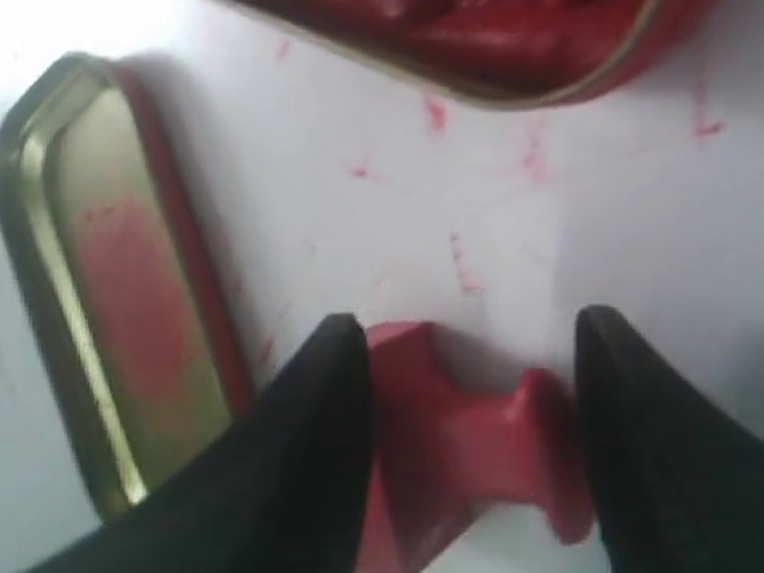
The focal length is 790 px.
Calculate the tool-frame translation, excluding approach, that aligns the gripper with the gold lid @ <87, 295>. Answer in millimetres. Left: 108 millimetres, then down: 41 millimetres.
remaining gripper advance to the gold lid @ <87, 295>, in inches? 4.3 inches.
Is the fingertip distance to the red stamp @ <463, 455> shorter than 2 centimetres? Yep.
